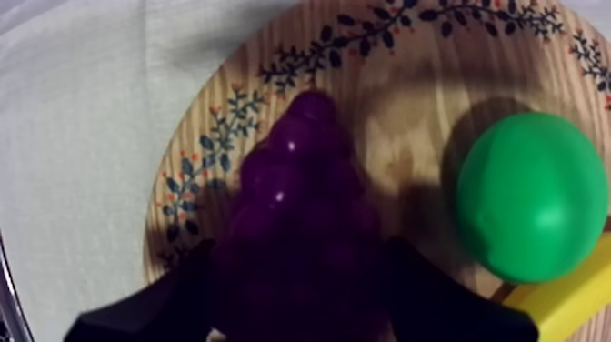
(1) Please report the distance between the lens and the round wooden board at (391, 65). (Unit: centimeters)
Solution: About 14 cm.
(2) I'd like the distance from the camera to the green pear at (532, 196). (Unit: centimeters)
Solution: About 9 cm.
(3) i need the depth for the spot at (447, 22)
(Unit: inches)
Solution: About 5 in.
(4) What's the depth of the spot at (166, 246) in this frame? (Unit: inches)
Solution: About 6 in.
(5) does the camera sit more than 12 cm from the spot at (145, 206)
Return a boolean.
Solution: True
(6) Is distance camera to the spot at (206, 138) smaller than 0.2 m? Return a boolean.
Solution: True
